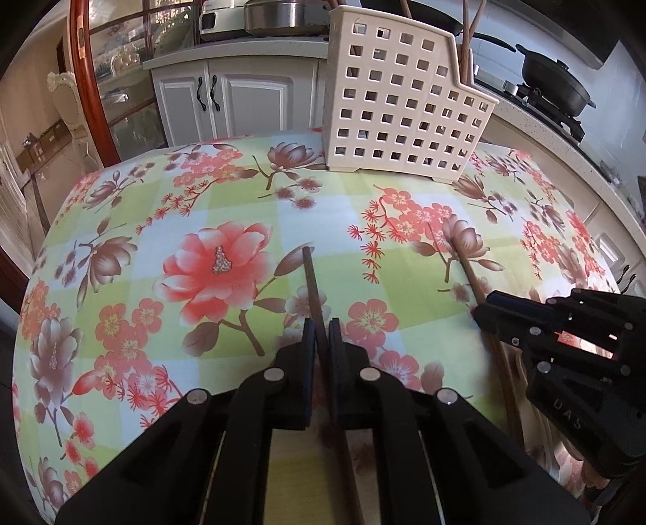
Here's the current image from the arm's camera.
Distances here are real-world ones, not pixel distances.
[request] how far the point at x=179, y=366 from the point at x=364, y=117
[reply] 213 millimetres.
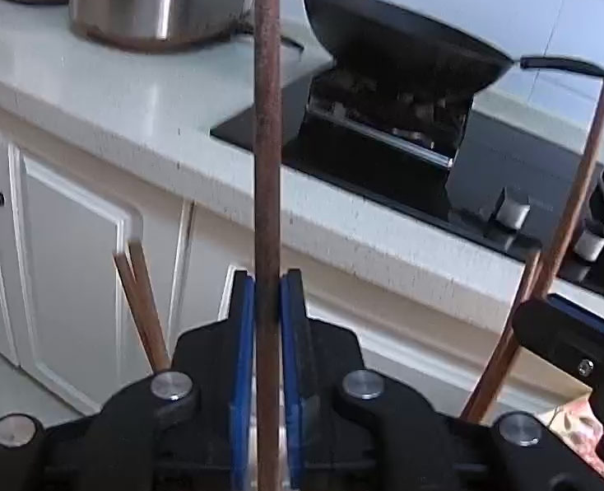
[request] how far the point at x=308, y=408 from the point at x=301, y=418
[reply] 2 millimetres.
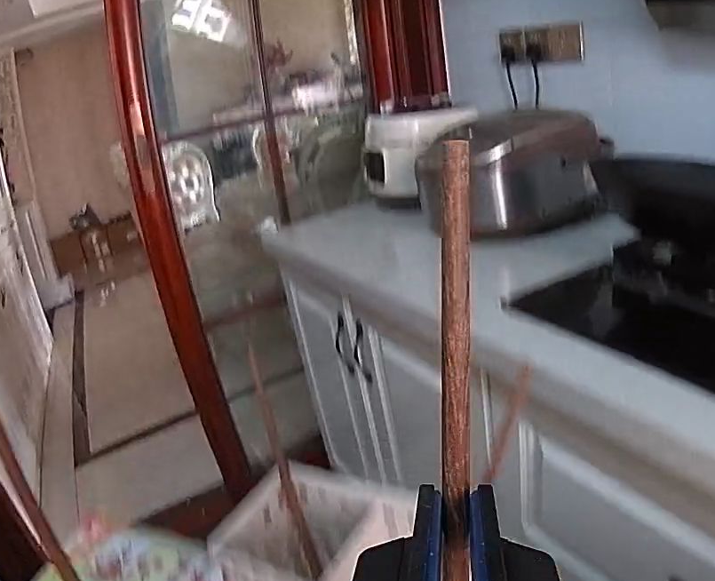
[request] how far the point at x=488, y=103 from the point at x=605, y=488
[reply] 1065 millimetres.
